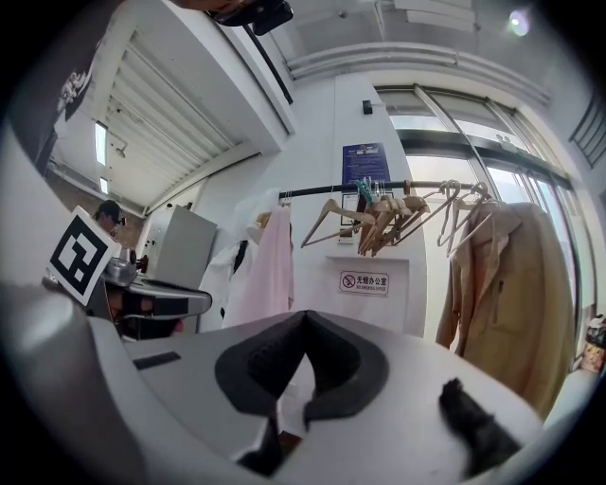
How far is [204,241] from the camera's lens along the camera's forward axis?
111.9cm

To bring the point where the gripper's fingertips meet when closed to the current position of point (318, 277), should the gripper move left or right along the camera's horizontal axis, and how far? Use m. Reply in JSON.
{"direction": "right", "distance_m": 0.085}

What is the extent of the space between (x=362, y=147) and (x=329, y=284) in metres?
1.015

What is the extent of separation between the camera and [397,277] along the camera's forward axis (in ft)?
2.043

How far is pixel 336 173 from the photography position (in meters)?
0.934

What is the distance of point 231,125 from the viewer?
1.346m

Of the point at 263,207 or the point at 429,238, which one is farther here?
the point at 429,238

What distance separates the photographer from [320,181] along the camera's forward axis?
38.60 inches

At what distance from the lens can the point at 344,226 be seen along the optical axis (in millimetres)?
767

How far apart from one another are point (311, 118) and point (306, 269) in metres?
1.728

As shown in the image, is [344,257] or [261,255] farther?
[344,257]

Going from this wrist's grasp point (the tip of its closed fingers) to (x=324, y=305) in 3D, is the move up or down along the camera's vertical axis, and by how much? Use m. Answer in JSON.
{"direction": "down", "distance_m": 0.278}

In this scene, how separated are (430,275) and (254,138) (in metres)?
1.764

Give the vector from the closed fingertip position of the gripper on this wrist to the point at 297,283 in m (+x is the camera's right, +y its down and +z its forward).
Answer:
(-0.028, 0.183, 0.673)

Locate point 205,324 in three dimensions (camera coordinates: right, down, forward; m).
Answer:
(-0.854, 0.722, 0.999)

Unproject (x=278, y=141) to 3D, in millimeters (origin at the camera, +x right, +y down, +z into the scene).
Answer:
(-257, -1018, 1273)

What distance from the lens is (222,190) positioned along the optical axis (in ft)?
5.011

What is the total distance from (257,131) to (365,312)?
1659 millimetres

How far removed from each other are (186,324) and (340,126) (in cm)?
229.2

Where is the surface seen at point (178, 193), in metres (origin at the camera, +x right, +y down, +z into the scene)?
(-2.718, -1.037, 2.423)

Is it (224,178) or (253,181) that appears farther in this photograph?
(224,178)

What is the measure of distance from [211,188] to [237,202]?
80.4 cm

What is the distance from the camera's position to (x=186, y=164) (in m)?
1.900

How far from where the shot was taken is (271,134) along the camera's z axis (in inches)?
45.58

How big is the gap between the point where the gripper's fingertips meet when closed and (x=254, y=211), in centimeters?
49.6

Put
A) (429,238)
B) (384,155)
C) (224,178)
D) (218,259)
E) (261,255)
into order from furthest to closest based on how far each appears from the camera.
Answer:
(224,178) → (384,155) → (429,238) → (218,259) → (261,255)

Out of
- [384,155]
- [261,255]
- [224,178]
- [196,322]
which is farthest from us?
[224,178]
